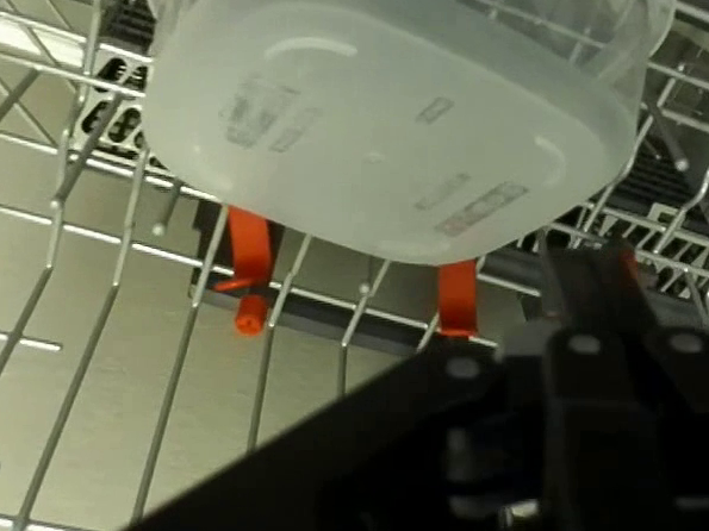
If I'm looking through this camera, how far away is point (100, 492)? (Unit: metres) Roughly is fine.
0.51 metres
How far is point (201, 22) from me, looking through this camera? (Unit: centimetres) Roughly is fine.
24 centimetres
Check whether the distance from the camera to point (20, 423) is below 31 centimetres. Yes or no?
no
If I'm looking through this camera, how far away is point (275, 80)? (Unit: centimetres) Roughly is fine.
25 centimetres
